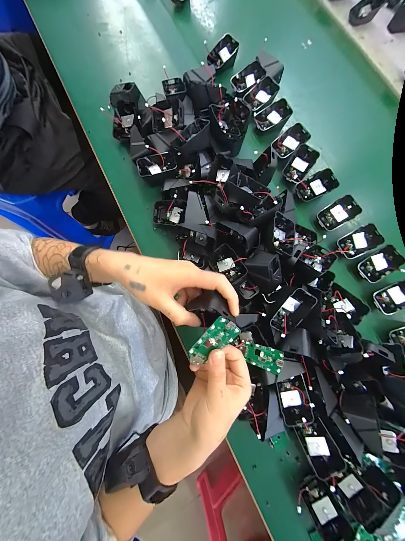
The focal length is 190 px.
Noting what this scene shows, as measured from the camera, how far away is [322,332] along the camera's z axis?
11.24 inches

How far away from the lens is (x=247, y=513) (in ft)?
2.98

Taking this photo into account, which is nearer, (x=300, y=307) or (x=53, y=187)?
(x=300, y=307)

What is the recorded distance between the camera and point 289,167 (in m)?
0.38

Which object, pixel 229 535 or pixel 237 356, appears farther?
pixel 229 535

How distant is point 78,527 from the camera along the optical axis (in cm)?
17.3

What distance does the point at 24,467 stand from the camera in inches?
5.89

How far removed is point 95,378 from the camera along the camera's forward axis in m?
0.25

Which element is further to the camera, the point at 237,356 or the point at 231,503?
the point at 231,503

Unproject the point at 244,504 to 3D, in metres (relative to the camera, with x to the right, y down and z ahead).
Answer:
(0.198, 1.099, 0.938)

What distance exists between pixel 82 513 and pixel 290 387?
0.28 m

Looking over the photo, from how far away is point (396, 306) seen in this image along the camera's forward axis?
342mm

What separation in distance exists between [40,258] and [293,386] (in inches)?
17.00

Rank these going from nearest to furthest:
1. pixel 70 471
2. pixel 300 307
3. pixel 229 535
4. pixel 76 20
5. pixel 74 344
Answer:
pixel 70 471, pixel 74 344, pixel 300 307, pixel 76 20, pixel 229 535

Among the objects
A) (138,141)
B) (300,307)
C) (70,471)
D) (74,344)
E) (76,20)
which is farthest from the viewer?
(76,20)

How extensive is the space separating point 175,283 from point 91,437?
18.1 centimetres

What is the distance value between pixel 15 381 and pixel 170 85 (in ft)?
1.83

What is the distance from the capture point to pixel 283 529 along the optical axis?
297 mm

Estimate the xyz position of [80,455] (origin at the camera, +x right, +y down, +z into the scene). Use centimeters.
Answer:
(-11.8, 17.8, 19.1)

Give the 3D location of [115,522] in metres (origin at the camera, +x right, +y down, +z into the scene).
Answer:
(-0.107, 0.311, 0.246)

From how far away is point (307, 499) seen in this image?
0.29 m

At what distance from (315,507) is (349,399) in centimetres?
15.8

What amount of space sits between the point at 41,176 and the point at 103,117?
0.22 metres
